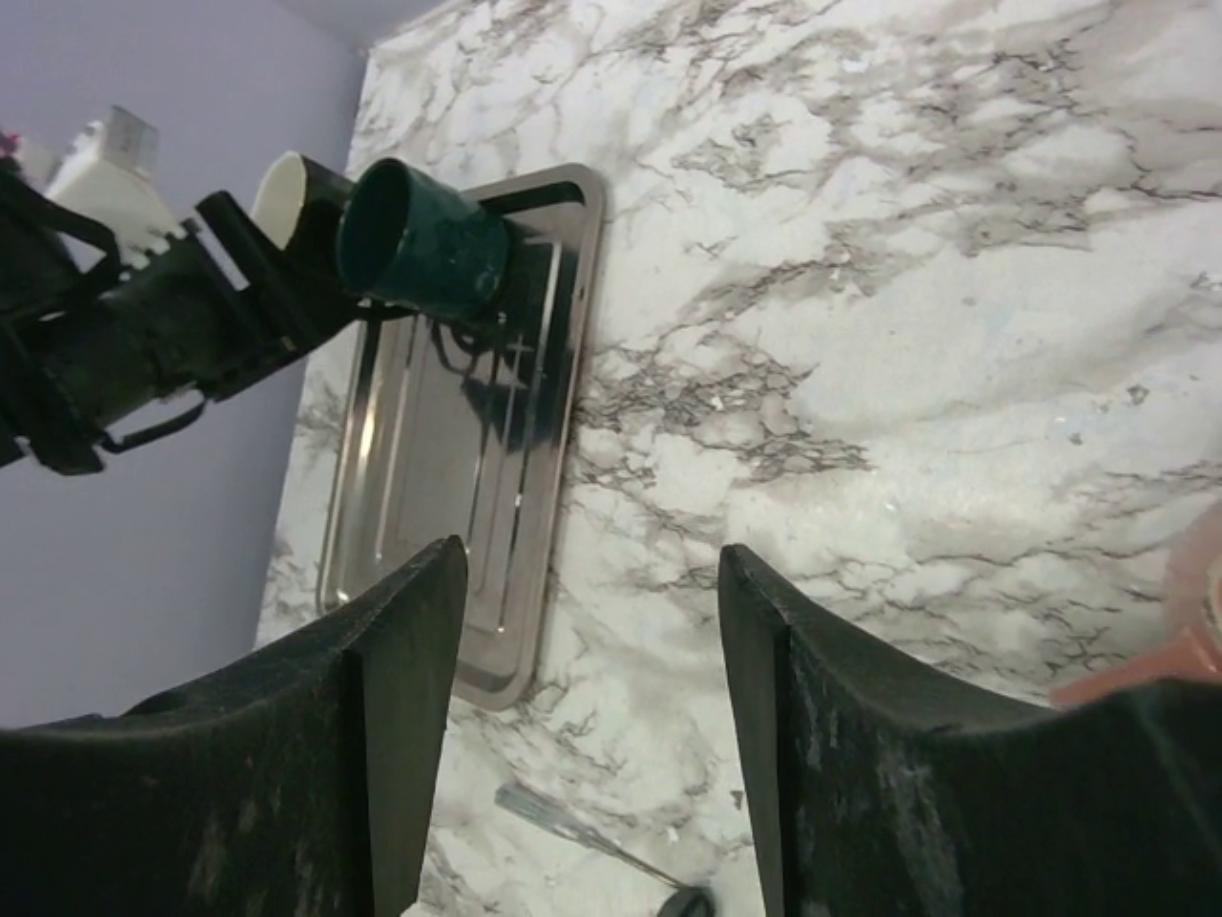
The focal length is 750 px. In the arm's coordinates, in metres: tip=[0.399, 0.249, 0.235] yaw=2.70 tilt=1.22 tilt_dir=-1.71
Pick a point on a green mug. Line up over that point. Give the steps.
Green mug: pixel (422, 247)
Spot straight below the gripper: (939, 601)
Gap right in the picture ≈ -0.262 m
Gap up in the picture ≈ 0.230 m
Picture right, in the arm's axes = (cos(yaw), sin(yaw)) = (cos(2.70), sin(2.70)) = (-0.904, 0.427)
Picture up, in the arm's axes = (-sin(yaw), cos(yaw)) = (-0.427, -0.904)
Move = gap right × picture right + gap up × picture up = -0.262 × (-0.904, 0.427) + 0.230 × (-0.427, -0.904) = (0.139, -0.320) m
Goal = tip + move = (0.399, 0.249) + (0.139, -0.320) = (0.538, -0.071) m
Length of the move = √(0.139² + (-0.320)²) = 0.349 m
Already lined up (within 0.02 m)? 0.349 ≥ 0.02, so no
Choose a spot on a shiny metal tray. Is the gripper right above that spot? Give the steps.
Shiny metal tray: pixel (455, 425)
Spot straight below the gripper: (939, 601)
Gap right in the picture ≈ -0.319 m
Gap up in the picture ≈ 0.141 m
Picture right, in the arm's axes = (cos(yaw), sin(yaw)) = (cos(2.70), sin(2.70)) = (-0.904, 0.427)
Picture up, in the arm's axes = (-sin(yaw), cos(yaw)) = (-0.427, -0.904)
Move = gap right × picture right + gap up × picture up = -0.319 × (-0.904, 0.427) + 0.141 × (-0.427, -0.904) = (0.228, -0.264) m
Goal = tip + move = (0.399, 0.249) + (0.228, -0.264) = (0.627, -0.015) m
Length of the move = √(0.228² + (-0.264)²) = 0.349 m
Lined up (within 0.02 m)? 0.349 ≥ 0.02, so no
